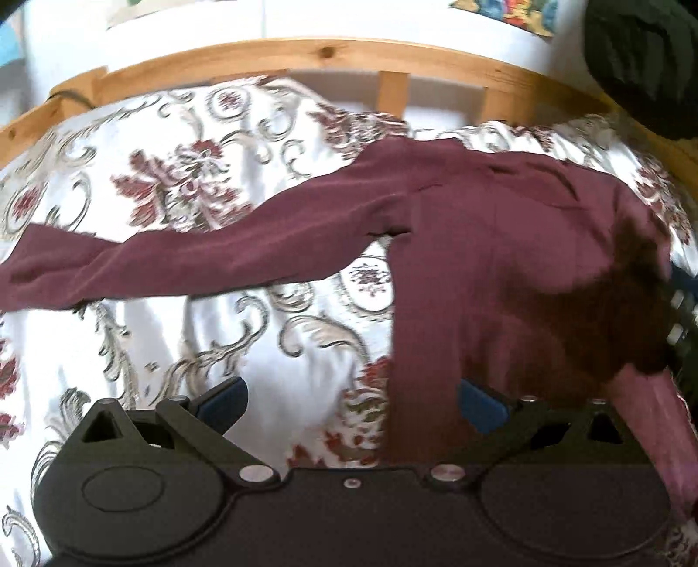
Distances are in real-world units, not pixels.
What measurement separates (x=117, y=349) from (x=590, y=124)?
0.72 meters

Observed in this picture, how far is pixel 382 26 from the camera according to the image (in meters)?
0.41

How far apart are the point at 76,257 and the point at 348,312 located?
0.24 metres

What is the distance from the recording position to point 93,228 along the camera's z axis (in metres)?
0.22

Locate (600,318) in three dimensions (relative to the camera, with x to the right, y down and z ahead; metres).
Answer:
(0.264, 0.019, 0.272)

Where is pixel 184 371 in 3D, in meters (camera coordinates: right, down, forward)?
(-0.111, 0.047, 0.191)

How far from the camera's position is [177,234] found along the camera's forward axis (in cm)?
24.9

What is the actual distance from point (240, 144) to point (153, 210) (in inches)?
6.10

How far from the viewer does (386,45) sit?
1.264 ft

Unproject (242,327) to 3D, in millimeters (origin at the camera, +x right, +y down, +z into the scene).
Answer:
(-90, 22, 255)

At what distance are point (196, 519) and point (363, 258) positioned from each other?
287 millimetres

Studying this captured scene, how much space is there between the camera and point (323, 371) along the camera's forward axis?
243mm

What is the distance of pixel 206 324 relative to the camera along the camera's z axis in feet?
0.81

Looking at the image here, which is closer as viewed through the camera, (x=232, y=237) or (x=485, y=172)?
(x=232, y=237)

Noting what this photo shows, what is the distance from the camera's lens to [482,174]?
0.36m

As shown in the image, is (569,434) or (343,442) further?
(343,442)

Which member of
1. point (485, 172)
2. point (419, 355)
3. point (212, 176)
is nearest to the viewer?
point (419, 355)

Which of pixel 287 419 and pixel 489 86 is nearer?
pixel 287 419

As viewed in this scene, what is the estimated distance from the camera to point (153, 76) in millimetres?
350

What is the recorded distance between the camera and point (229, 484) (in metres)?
0.06

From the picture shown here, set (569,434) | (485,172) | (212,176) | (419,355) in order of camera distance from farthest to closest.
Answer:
(485,172)
(212,176)
(419,355)
(569,434)

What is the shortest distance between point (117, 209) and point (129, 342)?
0.415ft

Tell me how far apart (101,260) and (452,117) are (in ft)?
1.87
